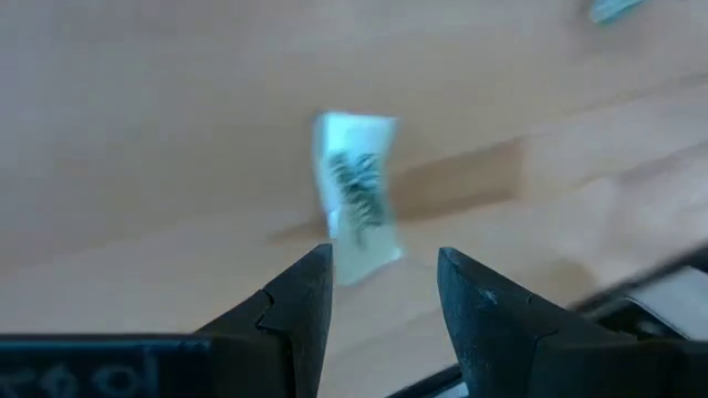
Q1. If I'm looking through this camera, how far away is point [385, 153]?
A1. About 13.4 cm

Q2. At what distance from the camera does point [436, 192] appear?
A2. About 15.2 cm

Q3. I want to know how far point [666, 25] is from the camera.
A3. About 16.4 cm

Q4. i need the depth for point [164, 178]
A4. About 10.9 cm

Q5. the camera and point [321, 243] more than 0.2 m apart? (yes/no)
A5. No

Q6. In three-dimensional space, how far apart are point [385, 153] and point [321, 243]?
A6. About 4.3 cm

